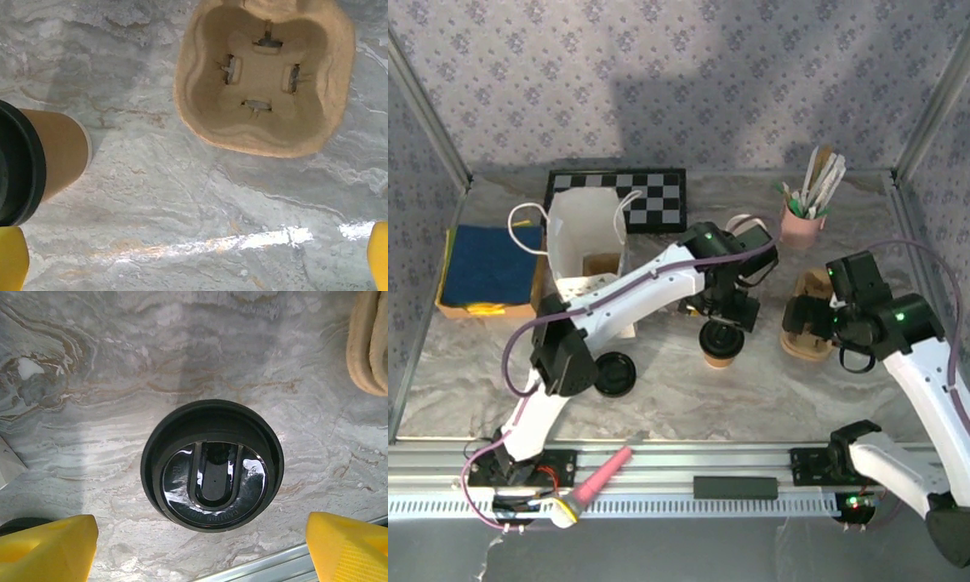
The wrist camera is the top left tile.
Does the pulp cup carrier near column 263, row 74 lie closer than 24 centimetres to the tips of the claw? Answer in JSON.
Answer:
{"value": true}
